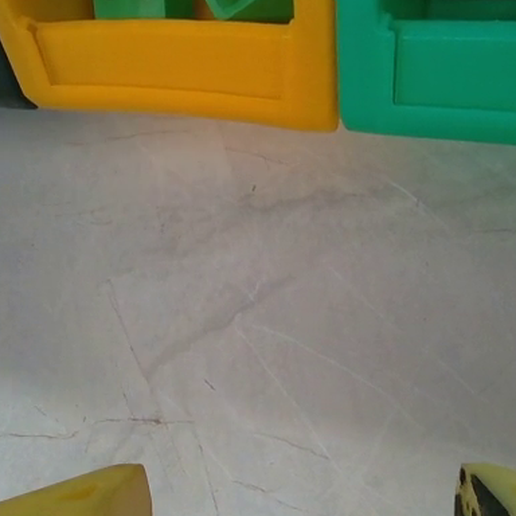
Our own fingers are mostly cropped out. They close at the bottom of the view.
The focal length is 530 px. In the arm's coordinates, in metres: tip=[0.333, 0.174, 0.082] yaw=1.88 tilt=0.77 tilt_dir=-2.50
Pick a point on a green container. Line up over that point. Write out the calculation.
Green container: at (432, 66)
Going straight down, the gripper lands at: (372, 467)
Error right in the image ≈ 0.028 m
Error up in the image ≈ 0.098 m
Image right, in the arm's axes = (cos(yaw), sin(yaw)) = (cos(1.88), sin(1.88)) = (-0.304, 0.953)
Image up, in the arm's axes = (-sin(yaw), cos(yaw)) = (-0.953, -0.304)
Move = error right × image right + error up × image up = 0.028 × (-0.304, 0.953) + 0.098 × (-0.953, -0.304) = (-0.102, -0.003) m
Target = tip + move = (0.333, 0.174) + (-0.102, -0.003) = (0.231, 0.171) m
Distance to move = √((-0.102)² + (-0.003)²) = 0.102 m
Lined up before moving (within 0.02 m)? 0.102 ≥ 0.02, so no
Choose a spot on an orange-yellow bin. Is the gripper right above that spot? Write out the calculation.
Orange-yellow bin: at (260, 73)
Going straight down, the gripper lands at: (372, 467)
Error right in the image ≈ -0.018 m
Error up in the image ≈ 0.110 m
Image right, in the arm's axes = (cos(yaw), sin(yaw)) = (cos(1.88), sin(1.88)) = (-0.304, 0.953)
Image up, in the arm's axes = (-sin(yaw), cos(yaw)) = (-0.953, -0.304)
Move = error right × image right + error up × image up = -0.018 × (-0.304, 0.953) + 0.110 × (-0.953, -0.304) = (-0.099, -0.051) m
Target = tip + move = (0.333, 0.174) + (-0.099, -0.051) = (0.234, 0.123) m
Distance to move = √((-0.099)² + (-0.051)²) = 0.111 m
Lined up (within 0.02 m)? 0.111 ≥ 0.02, so no
